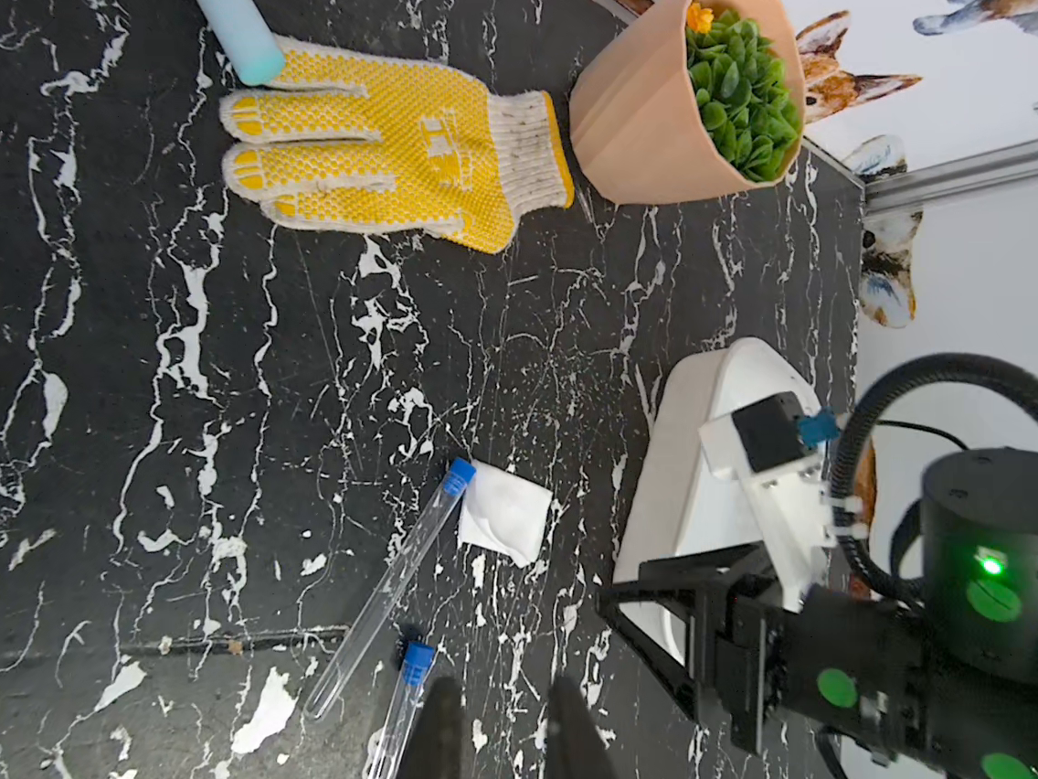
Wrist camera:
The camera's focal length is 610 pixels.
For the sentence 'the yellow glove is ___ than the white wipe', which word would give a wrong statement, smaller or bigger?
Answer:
smaller
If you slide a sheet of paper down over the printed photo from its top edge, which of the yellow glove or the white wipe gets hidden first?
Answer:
the yellow glove
